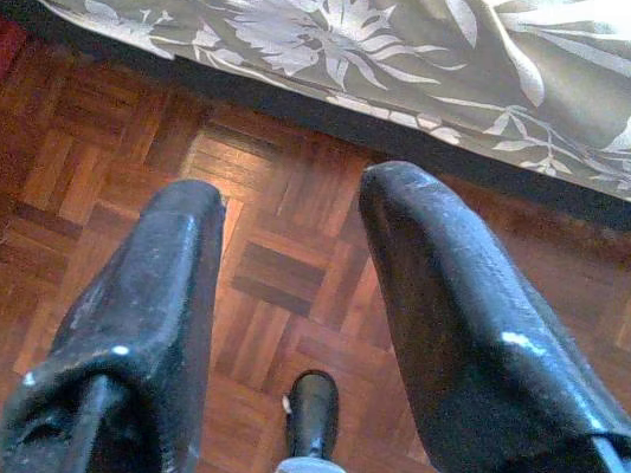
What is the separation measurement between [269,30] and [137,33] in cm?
19.4

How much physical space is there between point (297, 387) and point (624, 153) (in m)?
0.511

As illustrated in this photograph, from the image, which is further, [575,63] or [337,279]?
[337,279]

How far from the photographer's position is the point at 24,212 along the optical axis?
77.0 centimetres

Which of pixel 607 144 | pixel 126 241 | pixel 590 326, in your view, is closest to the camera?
pixel 126 241

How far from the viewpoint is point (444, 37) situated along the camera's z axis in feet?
1.153

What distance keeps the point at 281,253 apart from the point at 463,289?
26.52 inches

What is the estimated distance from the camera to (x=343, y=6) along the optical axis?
360 mm

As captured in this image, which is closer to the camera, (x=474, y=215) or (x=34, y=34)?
(x=474, y=215)

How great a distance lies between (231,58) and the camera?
50.5 centimetres

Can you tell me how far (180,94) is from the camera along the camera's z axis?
2.461 ft

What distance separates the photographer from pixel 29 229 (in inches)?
30.19

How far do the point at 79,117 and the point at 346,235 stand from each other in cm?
48.7

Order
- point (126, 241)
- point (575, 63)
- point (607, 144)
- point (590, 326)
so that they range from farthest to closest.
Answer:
point (590, 326)
point (607, 144)
point (575, 63)
point (126, 241)

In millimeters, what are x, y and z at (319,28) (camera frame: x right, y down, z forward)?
(2, -175, 392)

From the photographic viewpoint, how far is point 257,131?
0.738m

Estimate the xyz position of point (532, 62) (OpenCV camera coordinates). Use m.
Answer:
(0.157, -0.127, 0.346)

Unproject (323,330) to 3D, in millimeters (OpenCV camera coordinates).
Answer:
(11, 143, 723)

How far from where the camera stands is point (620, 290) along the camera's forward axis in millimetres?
699

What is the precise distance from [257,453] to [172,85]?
0.596 metres

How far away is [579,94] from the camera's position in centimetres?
35.4

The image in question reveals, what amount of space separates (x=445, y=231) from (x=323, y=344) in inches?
26.50
